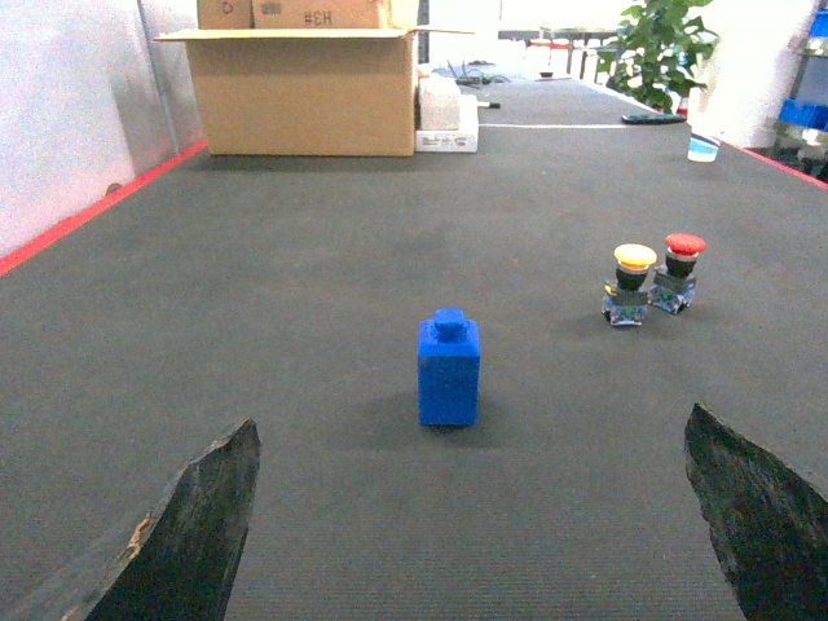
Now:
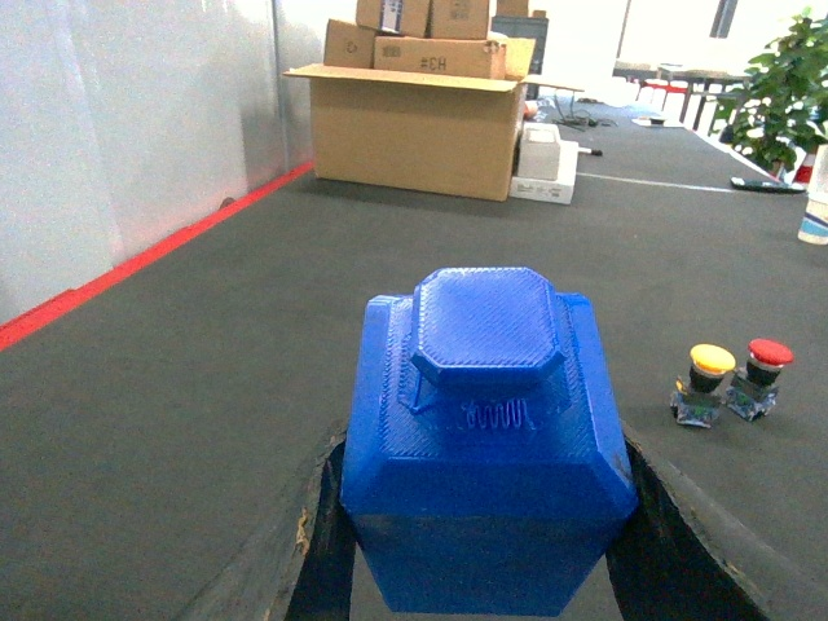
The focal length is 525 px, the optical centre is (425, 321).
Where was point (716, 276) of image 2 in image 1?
[623, 198]
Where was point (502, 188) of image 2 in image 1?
[408, 142]
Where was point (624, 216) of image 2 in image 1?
[529, 157]
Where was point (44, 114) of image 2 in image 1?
out of view
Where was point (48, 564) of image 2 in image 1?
out of view
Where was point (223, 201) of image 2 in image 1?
[108, 187]
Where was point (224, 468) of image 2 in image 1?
[153, 443]
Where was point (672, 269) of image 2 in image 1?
[582, 197]
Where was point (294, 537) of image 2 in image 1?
on the gripper
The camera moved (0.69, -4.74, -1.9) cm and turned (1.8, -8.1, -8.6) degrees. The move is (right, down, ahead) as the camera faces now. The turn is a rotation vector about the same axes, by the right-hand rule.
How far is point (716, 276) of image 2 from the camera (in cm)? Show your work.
Same point in image 1: (623, 198)
Lens distortion: small
Corrected for the turn = (623, 198) rotated by (-1.8, 8.1, 8.6) degrees = (728, 246)
Disparity in y = 246 - 276 = -30 px
Pixels from centre = 246 - 321 = -75 px
Depth = (focal length · move down - pixels from centre · move ahead) / disparity = (525 · (-4.74) - (-75) · (-1.9)) / (-30) = (-2488.5 - 142.5) / (-30) = -2631 / (-30) = 87.7 cm
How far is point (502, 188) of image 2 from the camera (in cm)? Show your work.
Same point in image 1: (408, 142)
Lens distortion: small
Corrected for the turn = (408, 142) rotated by (-1.8, 8.1, 8.6) degrees = (508, 164)
Disparity in y = 164 - 188 = -24 px
Pixels from centre = 164 - 321 = -157 px
Depth = (focal length · move down - pixels from centre · move ahead) / disparity = (525 · (-4.74) - (-157) · (-1.9)) / (-24) = (-2488.5 - 298.3) / (-24) = -2786.8 / (-24) = 116.1 cm
